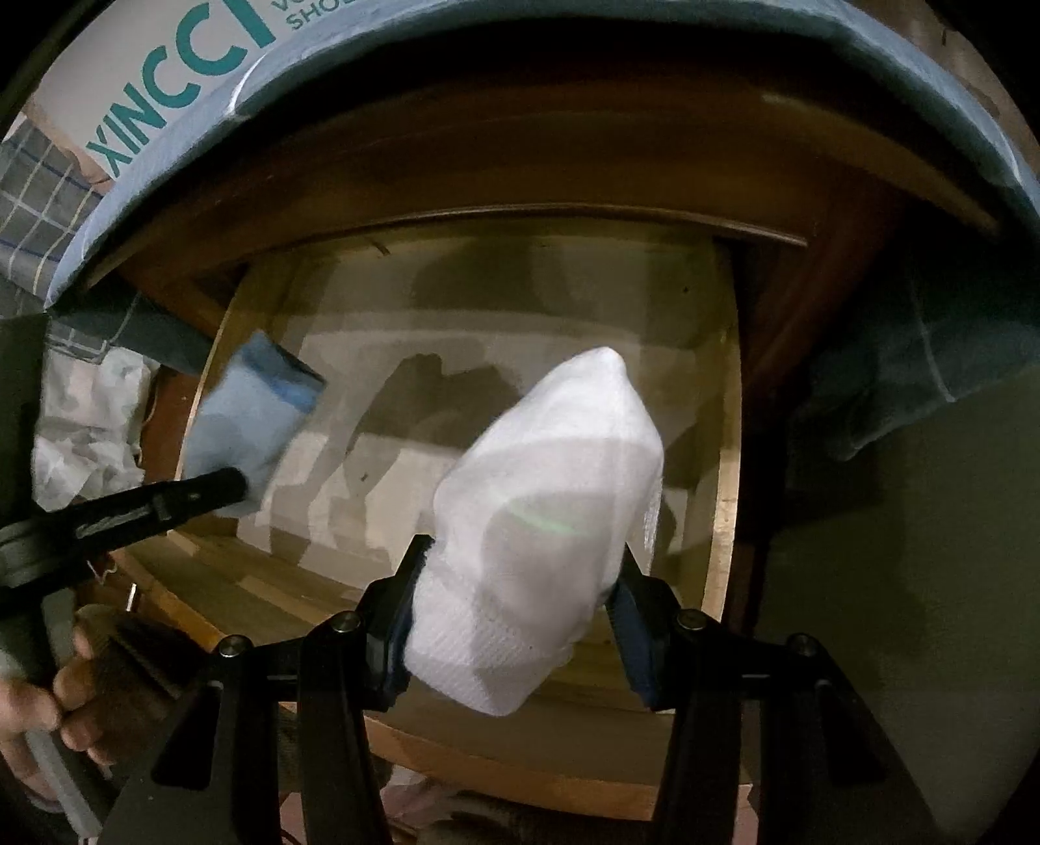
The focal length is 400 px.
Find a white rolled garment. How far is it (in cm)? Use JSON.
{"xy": [546, 520], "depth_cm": 8.9}
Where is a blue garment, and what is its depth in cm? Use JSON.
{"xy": [251, 416], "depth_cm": 17.0}
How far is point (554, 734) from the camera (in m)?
0.113
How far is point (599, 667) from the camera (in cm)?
17.2
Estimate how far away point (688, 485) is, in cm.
22.0
